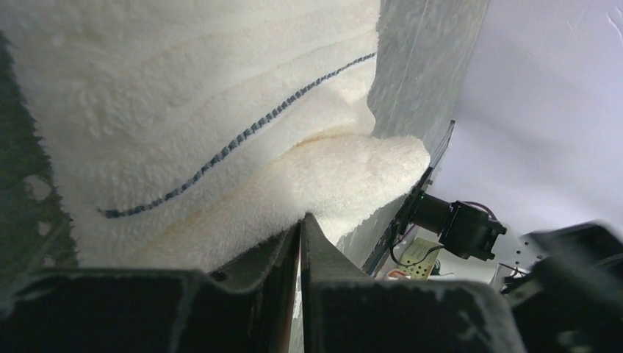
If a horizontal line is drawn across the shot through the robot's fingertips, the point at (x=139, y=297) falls below it.
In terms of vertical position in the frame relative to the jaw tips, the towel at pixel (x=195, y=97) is further up.
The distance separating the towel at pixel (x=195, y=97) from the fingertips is 0.076 m.
